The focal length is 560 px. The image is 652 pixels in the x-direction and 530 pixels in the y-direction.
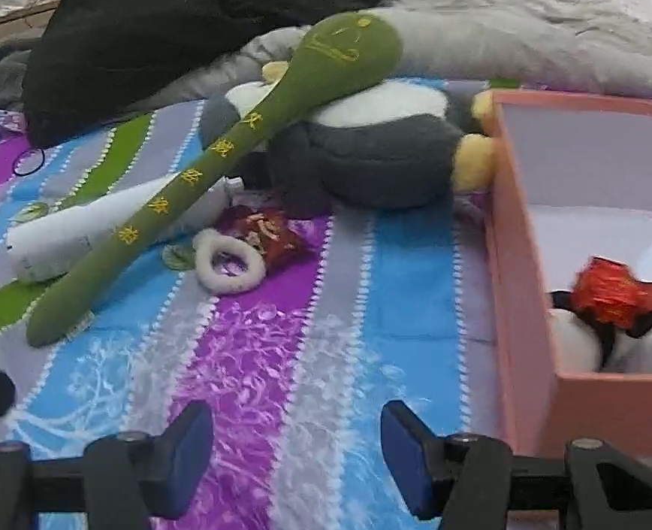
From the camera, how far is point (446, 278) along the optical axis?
0.451 m

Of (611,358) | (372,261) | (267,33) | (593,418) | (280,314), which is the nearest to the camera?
(593,418)

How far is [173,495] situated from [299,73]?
1.540 feet

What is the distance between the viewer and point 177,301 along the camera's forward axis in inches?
17.64

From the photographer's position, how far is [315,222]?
519 mm

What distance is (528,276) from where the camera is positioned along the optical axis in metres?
0.291

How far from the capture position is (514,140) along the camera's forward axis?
493 mm

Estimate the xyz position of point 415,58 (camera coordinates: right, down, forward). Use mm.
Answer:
(122, -276, 705)

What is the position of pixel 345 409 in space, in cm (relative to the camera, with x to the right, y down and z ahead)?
(1.3, 9.3, 35.2)

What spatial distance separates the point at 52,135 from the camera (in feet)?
2.323

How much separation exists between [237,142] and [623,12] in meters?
0.870

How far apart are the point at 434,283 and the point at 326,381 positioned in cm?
13.3

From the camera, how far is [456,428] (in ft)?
1.088

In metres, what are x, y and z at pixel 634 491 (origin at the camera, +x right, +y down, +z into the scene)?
(0.050, 0.035, 0.074)

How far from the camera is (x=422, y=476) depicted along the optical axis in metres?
0.094

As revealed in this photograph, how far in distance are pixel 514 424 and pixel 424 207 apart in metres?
0.268

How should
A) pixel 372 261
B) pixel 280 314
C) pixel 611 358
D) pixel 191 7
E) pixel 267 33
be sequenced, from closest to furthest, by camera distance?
pixel 611 358, pixel 280 314, pixel 372 261, pixel 191 7, pixel 267 33

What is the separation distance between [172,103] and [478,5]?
21.26 inches

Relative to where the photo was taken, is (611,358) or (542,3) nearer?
(611,358)

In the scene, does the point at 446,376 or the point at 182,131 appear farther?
the point at 182,131

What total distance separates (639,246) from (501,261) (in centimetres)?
18.2

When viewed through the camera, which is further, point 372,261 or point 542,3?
point 542,3

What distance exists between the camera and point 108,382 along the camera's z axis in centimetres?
38.6
